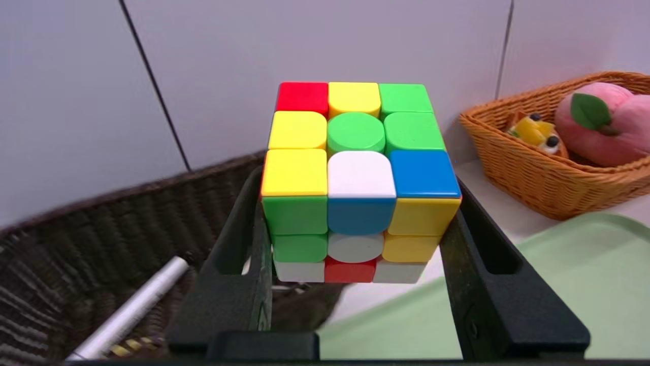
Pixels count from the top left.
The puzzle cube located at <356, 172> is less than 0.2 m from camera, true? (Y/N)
Y.

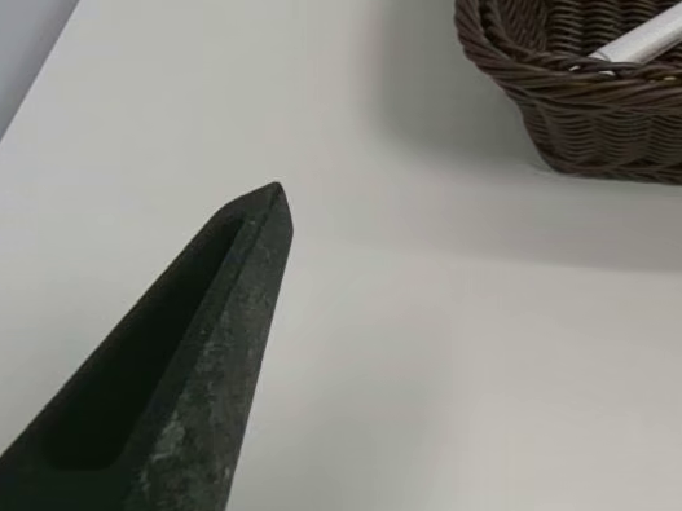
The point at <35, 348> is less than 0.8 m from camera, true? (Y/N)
Y.

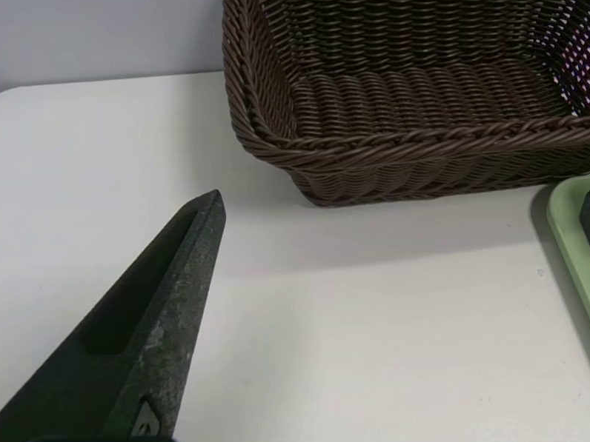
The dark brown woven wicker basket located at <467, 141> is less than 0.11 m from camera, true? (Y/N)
N.

